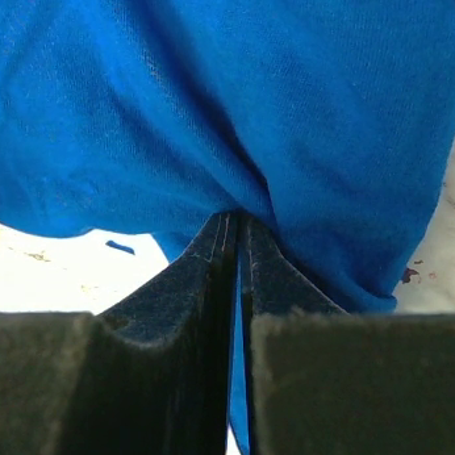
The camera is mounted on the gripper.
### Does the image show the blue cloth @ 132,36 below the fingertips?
no

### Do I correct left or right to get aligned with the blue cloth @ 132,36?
left

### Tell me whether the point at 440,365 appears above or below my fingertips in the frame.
below

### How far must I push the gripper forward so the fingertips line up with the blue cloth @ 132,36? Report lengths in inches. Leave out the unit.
0.7

